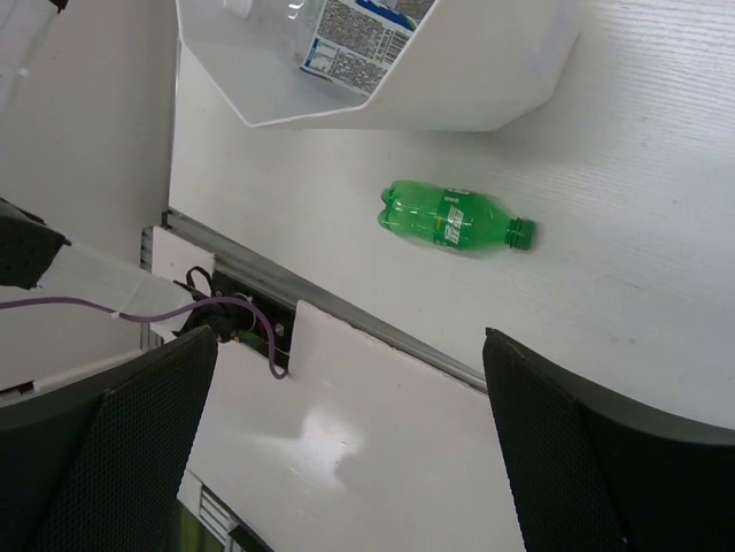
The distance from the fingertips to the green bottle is 319 millimetres.
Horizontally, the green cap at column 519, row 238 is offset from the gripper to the right.
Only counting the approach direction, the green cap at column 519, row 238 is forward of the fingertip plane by 234 millimetres.
